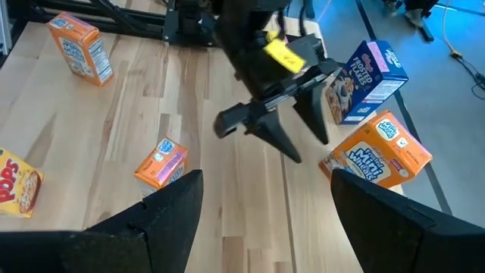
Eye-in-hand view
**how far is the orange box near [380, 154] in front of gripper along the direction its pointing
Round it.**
approximately 16 cm

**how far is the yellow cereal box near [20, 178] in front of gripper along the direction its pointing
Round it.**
approximately 22 cm

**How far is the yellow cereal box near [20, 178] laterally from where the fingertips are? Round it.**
34 cm to the left

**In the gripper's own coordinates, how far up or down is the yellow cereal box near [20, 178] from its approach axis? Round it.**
13 cm down

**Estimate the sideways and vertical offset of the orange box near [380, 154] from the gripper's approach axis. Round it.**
14 cm to the right, then 6 cm down

